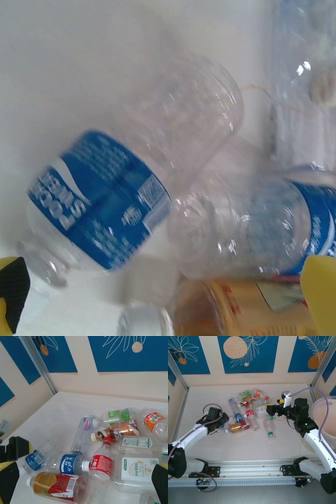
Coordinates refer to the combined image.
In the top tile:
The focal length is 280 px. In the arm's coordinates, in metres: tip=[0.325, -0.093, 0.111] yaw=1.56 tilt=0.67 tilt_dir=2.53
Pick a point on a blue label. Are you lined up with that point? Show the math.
Blue label: at (99, 199)
Spot straight below the gripper: (131, 250)
Offset right in the image ~ -0.015 m
Offset up in the image ~ 0.024 m
Image right, in the arm's axes = (cos(yaw), sin(yaw)) = (cos(1.56), sin(1.56)) = (0.011, 1.000)
Image up, in the arm's axes = (-sin(yaw), cos(yaw)) = (-1.000, 0.011)
Move = offset right * image right + offset up * image up = -0.015 * (0.011, 1.000) + 0.024 * (-1.000, 0.011) = (-0.024, -0.015) m
New position = tip + move = (0.325, -0.093) + (-0.024, -0.015) = (0.301, -0.108) m
Distance to move = sqrt((-0.024)**2 + (-0.015)**2) = 0.028 m
Lined up (within 0.02 m)? 0.028 >= 0.02, so no
